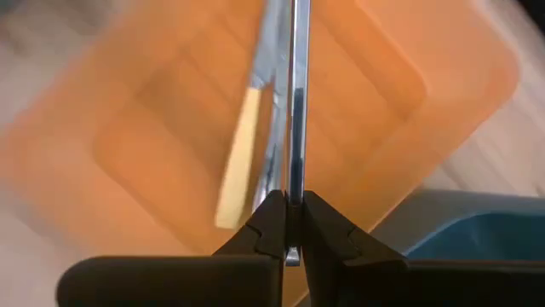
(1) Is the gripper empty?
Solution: No, it's holding something.
(2) Find the depth of the point @ 297,95. [inches] Digits only.
Solution: 3.7
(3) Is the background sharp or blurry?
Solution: Blurry
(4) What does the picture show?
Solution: A black gripper holds a slim silver utensil above an orange tray containing a yellow-handled knife and another metal utensil, with part of a blue container at the lower right.
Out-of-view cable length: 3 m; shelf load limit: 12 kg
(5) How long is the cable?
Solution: 3 m
(6) Now find how far the yellow-handled knife @ 240,153 is from the spot at 523,124. [inches] Digits only.
Solution: 9.7
